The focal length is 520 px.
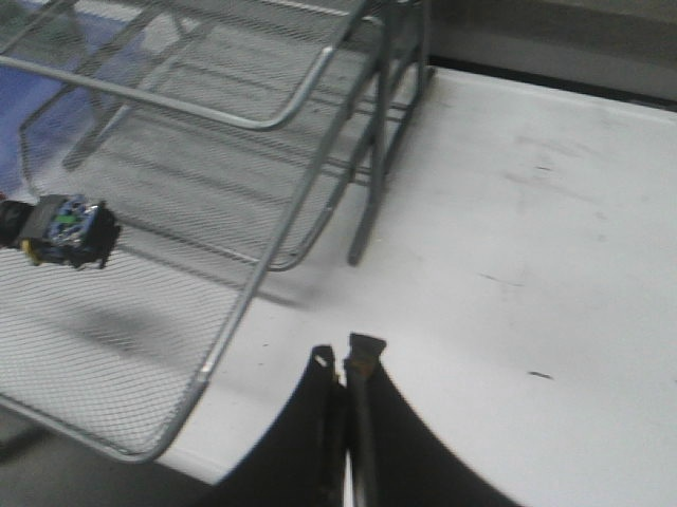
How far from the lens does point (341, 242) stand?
435mm

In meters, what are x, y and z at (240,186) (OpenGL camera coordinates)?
(-0.085, 0.049, -0.467)

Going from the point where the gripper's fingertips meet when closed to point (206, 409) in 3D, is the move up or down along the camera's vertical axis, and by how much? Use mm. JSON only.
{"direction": "down", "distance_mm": 79}

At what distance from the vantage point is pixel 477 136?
0.52 m

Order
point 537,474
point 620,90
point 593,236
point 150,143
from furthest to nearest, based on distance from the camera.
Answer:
point 620,90, point 150,143, point 593,236, point 537,474

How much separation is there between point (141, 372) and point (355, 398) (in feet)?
1.02

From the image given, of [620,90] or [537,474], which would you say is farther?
[620,90]

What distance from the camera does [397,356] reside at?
370 mm

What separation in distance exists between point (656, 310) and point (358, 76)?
0.924 ft

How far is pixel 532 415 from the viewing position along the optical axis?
343mm

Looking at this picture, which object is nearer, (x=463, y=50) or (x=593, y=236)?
(x=593, y=236)

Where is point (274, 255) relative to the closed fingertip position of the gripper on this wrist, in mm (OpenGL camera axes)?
(-35, 25, -157)

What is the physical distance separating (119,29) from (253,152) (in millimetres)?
167

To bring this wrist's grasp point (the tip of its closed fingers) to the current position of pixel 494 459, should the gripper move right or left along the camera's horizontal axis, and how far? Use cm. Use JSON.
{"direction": "right", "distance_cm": 9.6}

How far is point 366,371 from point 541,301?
339 mm

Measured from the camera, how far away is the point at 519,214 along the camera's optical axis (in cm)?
45.4

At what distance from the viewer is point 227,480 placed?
67 mm

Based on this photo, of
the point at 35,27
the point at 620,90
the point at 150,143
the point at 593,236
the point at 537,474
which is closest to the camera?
the point at 537,474

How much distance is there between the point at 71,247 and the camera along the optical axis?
11.49 inches

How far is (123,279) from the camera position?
40.9cm

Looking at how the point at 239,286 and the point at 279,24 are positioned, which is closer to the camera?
the point at 279,24

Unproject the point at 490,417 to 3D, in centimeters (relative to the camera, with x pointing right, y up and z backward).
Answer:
(10.1, -11.5, -34.2)

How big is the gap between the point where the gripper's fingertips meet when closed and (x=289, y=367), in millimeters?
256

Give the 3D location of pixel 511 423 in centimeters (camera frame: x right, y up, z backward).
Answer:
(11.4, -11.8, -34.0)

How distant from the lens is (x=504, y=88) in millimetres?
570

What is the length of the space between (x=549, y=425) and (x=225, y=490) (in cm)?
32.6

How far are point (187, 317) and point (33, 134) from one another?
0.661ft
